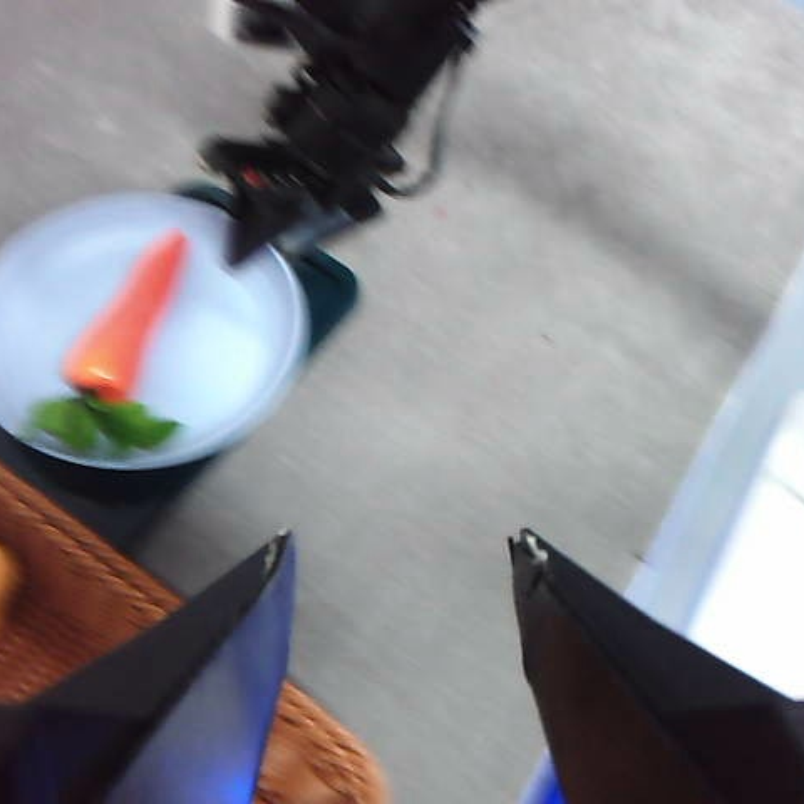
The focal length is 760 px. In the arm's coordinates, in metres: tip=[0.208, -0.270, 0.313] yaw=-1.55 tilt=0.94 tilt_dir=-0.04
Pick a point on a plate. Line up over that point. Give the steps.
Plate: at (218, 359)
Going straight down, the gripper lands at: (368, 770)
Gap right in the image ≈ -0.102 m
Gap up in the image ≈ 0.247 m
Image right, in the arm's axes = (cos(yaw), sin(yaw)) = (cos(-1.55), sin(-1.55)) = (0.021, -1.000)
Image up, in the arm's axes = (-sin(yaw), cos(yaw)) = (1.000, 0.021)
Move = gap right × image right + gap up × image up = -0.102 × (0.021, -1.000) + 0.247 × (1.000, 0.021) = (0.245, 0.107) m
New position = tip + move = (0.208, -0.270) + (0.245, 0.107) = (0.453, -0.163) m
Distance to move = √(0.245² + 0.107²) = 0.267 m
Lined up already (within 0.02 m)? 0.267 ≥ 0.02, so no
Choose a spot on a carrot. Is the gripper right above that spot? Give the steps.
Carrot: at (128, 317)
Going straight down, the gripper lands at: (368, 770)
Gap right in the image ≈ -0.158 m
Gap up in the image ≈ 0.262 m
Image right, in the arm's axes = (cos(yaw), sin(yaw)) = (cos(-1.55), sin(-1.55)) = (0.021, -1.000)
Image up, in the arm's axes = (-sin(yaw), cos(yaw)) = (1.000, 0.021)
Move = gap right × image right + gap up × image up = -0.158 × (0.021, -1.000) + 0.262 × (1.000, 0.021) = (0.259, 0.164) m
New position = tip + move = (0.208, -0.270) + (0.259, 0.164) = (0.467, -0.106) m
Distance to move = √(0.259² + 0.164²) = 0.307 m
Lined up (within 0.02 m)? 0.307 ≥ 0.02, so no
